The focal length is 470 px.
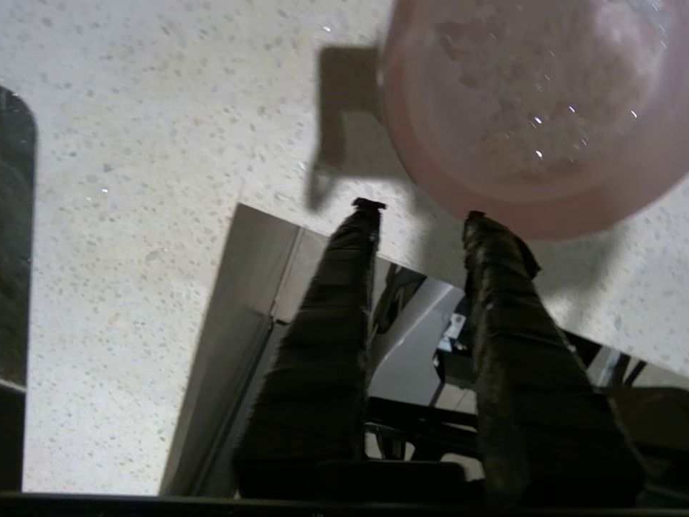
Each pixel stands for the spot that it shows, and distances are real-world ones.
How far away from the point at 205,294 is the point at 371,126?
130mm

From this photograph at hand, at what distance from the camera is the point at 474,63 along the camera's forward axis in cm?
19.1

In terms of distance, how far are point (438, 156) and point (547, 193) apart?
50mm

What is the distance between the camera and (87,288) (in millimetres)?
272

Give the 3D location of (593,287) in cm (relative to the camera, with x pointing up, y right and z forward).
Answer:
(-1.5, 12.8, 23.3)

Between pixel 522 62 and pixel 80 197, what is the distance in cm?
21.9

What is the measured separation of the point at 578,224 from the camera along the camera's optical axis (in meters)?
0.177

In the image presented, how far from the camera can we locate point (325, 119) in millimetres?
211

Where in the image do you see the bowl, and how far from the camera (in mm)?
(568, 108), 195 mm

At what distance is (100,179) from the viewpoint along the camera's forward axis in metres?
0.239

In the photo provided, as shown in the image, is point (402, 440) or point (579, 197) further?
point (402, 440)

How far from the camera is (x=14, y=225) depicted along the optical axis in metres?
0.524

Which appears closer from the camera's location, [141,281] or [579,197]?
[579,197]

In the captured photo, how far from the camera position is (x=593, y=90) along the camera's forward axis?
0.624 feet

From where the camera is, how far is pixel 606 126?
0.636ft

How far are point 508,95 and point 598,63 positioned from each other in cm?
3.7

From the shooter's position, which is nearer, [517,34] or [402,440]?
[517,34]

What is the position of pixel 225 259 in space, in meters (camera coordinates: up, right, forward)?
(-0.001, -0.063, 0.255)
